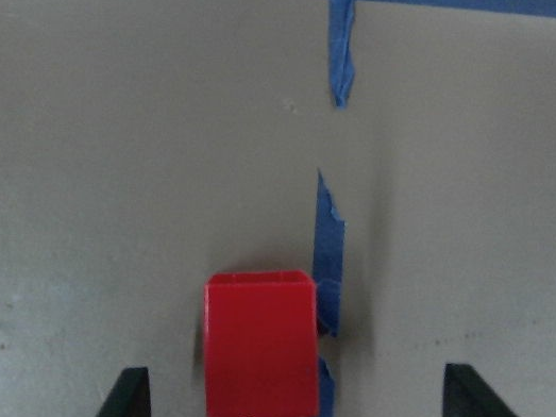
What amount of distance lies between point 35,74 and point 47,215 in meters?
0.048

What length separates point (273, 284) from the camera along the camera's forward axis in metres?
0.138

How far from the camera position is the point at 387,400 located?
17.1 centimetres

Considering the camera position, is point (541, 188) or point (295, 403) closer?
point (295, 403)

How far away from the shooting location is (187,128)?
168 millimetres

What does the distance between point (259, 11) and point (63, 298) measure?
0.119 metres

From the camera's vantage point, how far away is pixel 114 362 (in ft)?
0.545

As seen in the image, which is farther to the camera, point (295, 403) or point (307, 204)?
point (307, 204)

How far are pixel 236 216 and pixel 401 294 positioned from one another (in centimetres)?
6.2

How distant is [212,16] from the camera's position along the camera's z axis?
0.169 m

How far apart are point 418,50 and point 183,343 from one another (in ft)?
0.423

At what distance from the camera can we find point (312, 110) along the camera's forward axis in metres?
0.170

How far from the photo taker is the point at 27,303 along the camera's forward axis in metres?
0.164

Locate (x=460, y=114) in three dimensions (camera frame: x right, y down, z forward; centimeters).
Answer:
(6.3, -3.3, 17.3)

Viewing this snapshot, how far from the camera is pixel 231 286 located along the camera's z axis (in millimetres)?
138

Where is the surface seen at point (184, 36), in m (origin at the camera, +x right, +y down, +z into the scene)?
(-0.032, -0.059, 0.168)

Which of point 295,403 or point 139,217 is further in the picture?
point 139,217

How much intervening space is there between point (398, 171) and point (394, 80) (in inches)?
1.25

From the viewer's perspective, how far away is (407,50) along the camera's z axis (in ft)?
0.566

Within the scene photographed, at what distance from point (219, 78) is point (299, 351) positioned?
9.4 cm

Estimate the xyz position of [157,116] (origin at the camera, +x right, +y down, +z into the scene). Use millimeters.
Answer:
(-41, -32, 167)
